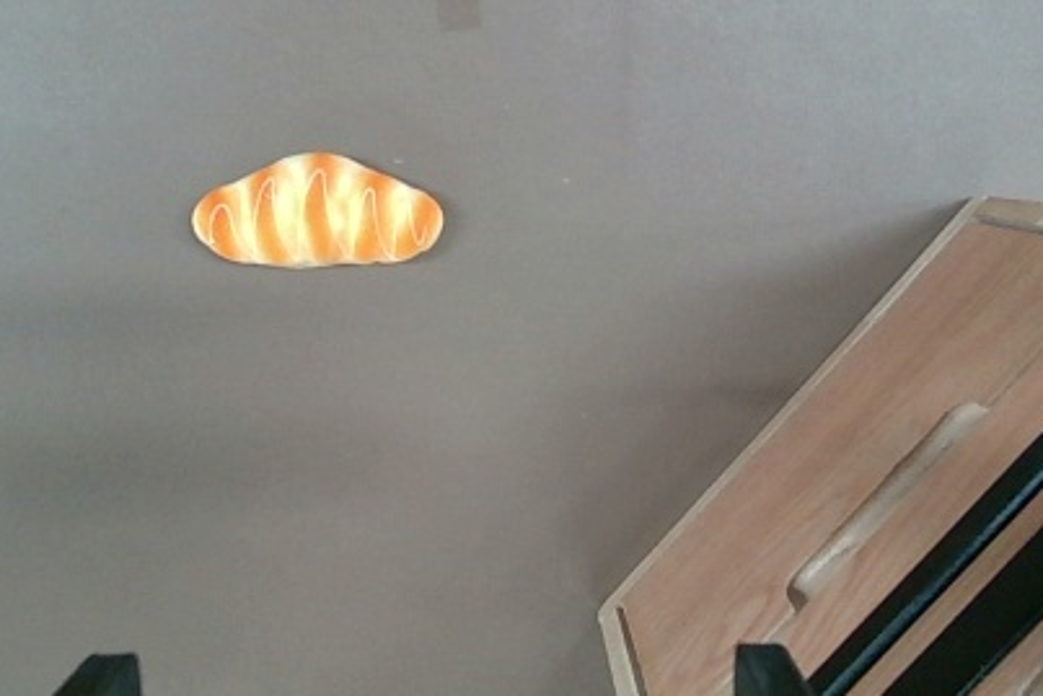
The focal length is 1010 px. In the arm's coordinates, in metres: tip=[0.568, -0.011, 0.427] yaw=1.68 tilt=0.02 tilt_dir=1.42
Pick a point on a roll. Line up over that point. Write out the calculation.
Roll: pixel (322, 213)
Going straight down, the gripper lands at: (464, 260)
Error right in the picture: about -0.079 m
Error up in the picture: about 0.030 m
Picture right, in the arm's axes = (cos(yaw), sin(yaw)) = (cos(1.68), sin(1.68)) = (-0.109, 0.994)
Picture up, in the arm's axes = (-sin(yaw), cos(yaw)) = (-0.994, -0.109)
Move = error right * picture right + error up * picture up = -0.079 * (-0.109, 0.994) + 0.030 * (-0.994, -0.109) = (-0.021, -0.082) m
New position = tip + move = (0.568, -0.011) + (-0.021, -0.082) = (0.547, -0.093) m
Length of the move = sqrt((-0.021)^2 + (-0.082)^2) = 0.085 m
Already lined up (within 0.02 m)? 0.085 >= 0.02, so no
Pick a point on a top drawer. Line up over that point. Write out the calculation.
Top drawer: pixel (847, 516)
Going straight down, the gripper lands at: (464, 260)
Error right in the picture: about 0.177 m
Error up in the picture: about -0.103 m
Picture right, in the arm's axes = (cos(yaw), sin(yaw)) = (cos(1.68), sin(1.68)) = (-0.109, 0.994)
Picture up, in the arm's axes = (-sin(yaw), cos(yaw)) = (-0.994, -0.109)
Move = error right * picture right + error up * picture up = 0.177 * (-0.109, 0.994) + (-0.103) * (-0.994, -0.109) = (0.083, 0.187) m
New position = tip + move = (0.568, -0.011) + (0.083, 0.187) = (0.651, 0.176) m
Length of the move = sqrt(0.083^2 + 0.187^2) = 0.205 m
Already lined up (within 0.02 m)? 0.205 >= 0.02, so no
